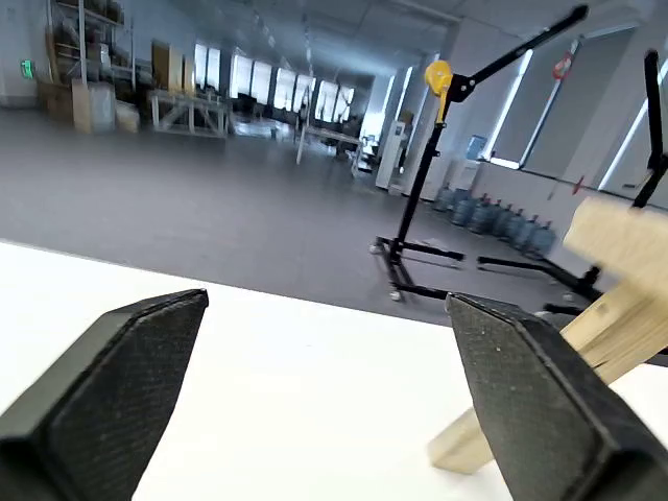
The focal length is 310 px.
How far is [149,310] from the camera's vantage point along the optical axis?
0.239 ft

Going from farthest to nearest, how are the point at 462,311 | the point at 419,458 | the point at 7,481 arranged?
the point at 419,458
the point at 462,311
the point at 7,481

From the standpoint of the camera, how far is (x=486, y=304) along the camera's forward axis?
8.3cm

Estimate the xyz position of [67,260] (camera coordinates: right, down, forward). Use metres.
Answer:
(-0.350, -0.018, 0.417)

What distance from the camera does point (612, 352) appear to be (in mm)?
165

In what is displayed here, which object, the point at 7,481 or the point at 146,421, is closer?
the point at 7,481

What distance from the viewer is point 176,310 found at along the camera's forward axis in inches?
3.26

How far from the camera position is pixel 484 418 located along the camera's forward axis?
79mm

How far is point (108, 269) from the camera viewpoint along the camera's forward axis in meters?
0.421

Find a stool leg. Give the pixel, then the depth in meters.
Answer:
(601, 328), 0.162 meters

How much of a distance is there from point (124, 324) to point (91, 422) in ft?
0.062

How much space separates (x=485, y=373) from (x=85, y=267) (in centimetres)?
49.2

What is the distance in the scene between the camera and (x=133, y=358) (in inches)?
2.61

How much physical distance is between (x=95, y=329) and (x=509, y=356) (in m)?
0.087

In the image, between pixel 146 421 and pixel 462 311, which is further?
pixel 462 311

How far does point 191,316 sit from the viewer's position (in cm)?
9.1

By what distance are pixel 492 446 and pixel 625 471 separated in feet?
0.110

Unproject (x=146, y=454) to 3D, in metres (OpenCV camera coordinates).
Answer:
(-0.041, 0.040, 0.070)
